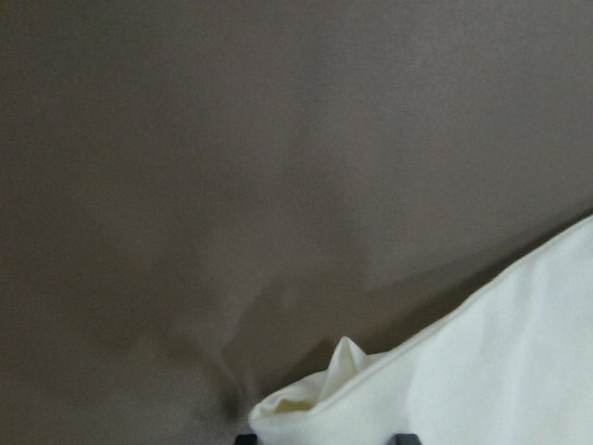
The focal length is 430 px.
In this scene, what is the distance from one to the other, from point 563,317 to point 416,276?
0.081 meters

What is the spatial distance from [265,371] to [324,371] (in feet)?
0.074

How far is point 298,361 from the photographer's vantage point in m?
0.167

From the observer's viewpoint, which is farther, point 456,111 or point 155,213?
point 456,111

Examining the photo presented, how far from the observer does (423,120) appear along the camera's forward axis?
0.554 feet

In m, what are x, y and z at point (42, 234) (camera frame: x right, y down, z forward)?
(-0.082, 0.003, 0.138)

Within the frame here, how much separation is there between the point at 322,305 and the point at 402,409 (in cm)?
4.9

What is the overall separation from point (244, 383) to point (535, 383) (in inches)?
5.34

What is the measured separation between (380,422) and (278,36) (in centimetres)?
14.3

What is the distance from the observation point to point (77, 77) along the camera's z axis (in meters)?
0.136

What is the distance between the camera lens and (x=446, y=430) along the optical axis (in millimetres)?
177

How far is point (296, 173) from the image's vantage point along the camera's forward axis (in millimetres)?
159

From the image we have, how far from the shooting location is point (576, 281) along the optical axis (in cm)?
20.0

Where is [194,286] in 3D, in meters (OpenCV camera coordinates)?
(-0.037, 0.022, 0.153)

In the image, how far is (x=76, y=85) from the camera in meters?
0.136

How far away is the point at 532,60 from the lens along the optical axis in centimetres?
18.0

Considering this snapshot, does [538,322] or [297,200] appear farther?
[538,322]

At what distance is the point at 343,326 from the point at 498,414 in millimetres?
86

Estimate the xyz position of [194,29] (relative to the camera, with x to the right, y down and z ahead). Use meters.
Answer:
(-0.034, -0.065, 0.143)

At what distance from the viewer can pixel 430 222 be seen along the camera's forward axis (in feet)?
0.577

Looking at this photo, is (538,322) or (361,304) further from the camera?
(538,322)

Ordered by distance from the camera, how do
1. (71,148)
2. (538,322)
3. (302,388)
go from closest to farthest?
1. (71,148)
2. (302,388)
3. (538,322)

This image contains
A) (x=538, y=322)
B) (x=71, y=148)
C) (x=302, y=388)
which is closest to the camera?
(x=71, y=148)
